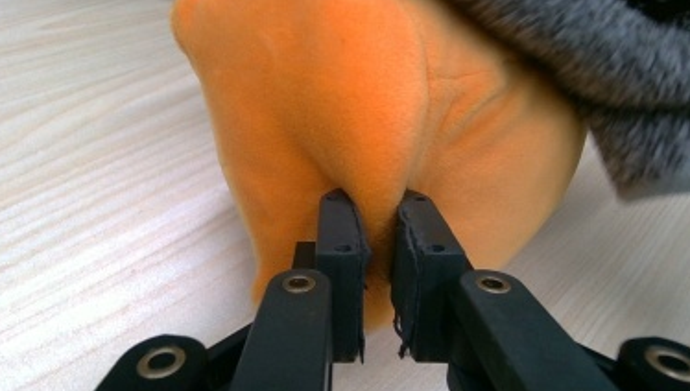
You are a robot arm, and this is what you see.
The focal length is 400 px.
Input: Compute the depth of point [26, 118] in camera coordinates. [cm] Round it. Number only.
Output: 18
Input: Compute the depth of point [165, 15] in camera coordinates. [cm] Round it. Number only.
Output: 24
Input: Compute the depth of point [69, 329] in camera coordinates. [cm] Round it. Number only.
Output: 13
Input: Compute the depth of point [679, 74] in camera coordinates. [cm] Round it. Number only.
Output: 10
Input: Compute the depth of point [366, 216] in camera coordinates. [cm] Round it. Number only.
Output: 9
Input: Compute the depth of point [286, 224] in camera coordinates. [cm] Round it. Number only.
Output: 11
